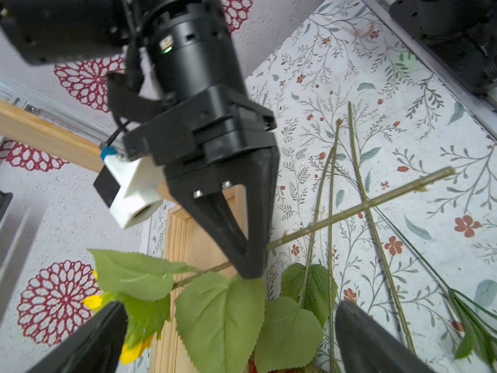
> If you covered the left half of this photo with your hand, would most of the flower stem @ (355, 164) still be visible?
yes
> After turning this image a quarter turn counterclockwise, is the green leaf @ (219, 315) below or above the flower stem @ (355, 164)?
below
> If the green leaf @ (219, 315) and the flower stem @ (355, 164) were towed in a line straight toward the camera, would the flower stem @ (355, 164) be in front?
no
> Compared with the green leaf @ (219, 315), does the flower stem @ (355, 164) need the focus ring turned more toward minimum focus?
no
